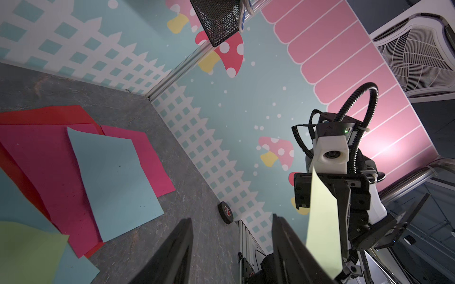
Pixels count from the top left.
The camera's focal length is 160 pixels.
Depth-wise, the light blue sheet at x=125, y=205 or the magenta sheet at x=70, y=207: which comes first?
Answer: Should be the magenta sheet.
